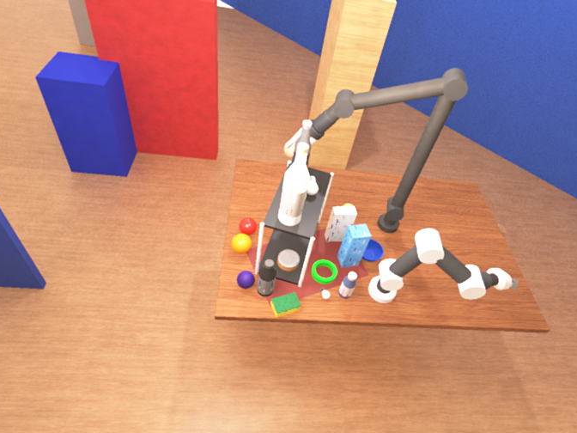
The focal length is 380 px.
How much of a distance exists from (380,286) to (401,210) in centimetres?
36.1

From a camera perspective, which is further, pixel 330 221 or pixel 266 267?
pixel 330 221

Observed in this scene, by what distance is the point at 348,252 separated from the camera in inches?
57.37

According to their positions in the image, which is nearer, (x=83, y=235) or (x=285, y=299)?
(x=285, y=299)

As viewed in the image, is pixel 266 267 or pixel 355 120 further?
pixel 355 120

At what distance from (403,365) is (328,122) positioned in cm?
139.0

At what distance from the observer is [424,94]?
48.66 inches

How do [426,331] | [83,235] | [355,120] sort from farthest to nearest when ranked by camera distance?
[355,120], [83,235], [426,331]

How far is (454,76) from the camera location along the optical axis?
1174 millimetres

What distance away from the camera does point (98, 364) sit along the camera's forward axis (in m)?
1.85

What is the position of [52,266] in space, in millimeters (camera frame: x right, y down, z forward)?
(-1300, 279, 2167)

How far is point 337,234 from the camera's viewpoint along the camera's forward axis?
1590 millimetres

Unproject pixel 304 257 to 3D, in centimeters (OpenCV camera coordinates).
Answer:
(6.7, 16.6, 153.4)

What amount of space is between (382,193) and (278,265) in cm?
70.9

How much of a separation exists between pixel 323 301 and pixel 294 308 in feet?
0.42

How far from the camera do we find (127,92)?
2524 millimetres

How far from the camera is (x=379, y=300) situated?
4.705 ft

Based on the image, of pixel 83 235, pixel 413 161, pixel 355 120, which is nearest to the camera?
pixel 413 161

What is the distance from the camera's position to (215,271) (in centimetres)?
227.0

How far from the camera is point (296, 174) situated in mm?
1118

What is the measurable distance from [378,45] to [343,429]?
2.13m

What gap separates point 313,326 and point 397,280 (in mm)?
893

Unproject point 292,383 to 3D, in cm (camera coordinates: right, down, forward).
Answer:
(2.3, 83.2, 188.8)
